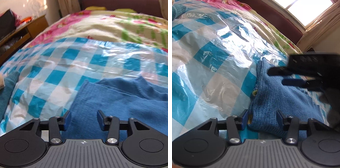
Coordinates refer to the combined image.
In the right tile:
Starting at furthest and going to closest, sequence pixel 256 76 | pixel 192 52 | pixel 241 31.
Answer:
pixel 241 31
pixel 256 76
pixel 192 52

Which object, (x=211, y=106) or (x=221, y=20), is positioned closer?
(x=211, y=106)

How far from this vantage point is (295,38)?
1776 mm

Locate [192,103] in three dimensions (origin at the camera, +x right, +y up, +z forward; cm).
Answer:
(-8.1, -2.3, 10.0)

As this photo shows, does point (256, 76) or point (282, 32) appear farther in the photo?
point (282, 32)

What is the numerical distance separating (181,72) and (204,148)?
0.382 ft

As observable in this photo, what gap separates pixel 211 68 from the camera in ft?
0.503

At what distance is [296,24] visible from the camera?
172.8 centimetres

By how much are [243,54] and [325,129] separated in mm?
229

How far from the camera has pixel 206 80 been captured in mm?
138

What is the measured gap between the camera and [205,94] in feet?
0.419

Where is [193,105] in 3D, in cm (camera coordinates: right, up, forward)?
(-7.9, -2.6, 10.0)

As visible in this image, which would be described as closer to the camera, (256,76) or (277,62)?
(256,76)

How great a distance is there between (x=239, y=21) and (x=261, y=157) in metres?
0.429

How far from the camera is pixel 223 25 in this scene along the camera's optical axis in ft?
0.844

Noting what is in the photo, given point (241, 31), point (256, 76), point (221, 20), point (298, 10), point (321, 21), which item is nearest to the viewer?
point (256, 76)

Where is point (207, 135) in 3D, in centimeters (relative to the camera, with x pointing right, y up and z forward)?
(-3.8, -3.8, 5.9)

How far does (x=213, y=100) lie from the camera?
13.1 centimetres

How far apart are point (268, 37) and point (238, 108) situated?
500mm

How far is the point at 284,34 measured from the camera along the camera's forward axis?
177.2cm

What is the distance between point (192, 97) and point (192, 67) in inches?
2.15

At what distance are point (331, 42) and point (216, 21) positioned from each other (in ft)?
8.129

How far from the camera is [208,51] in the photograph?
163mm
